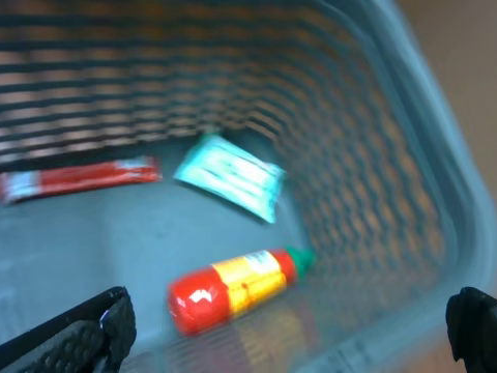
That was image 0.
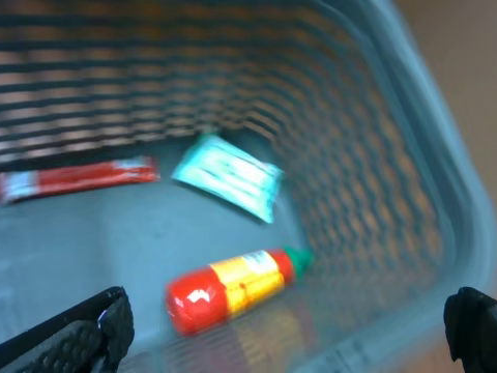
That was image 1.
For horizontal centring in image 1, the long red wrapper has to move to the right.
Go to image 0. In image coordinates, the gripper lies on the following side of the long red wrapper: right.
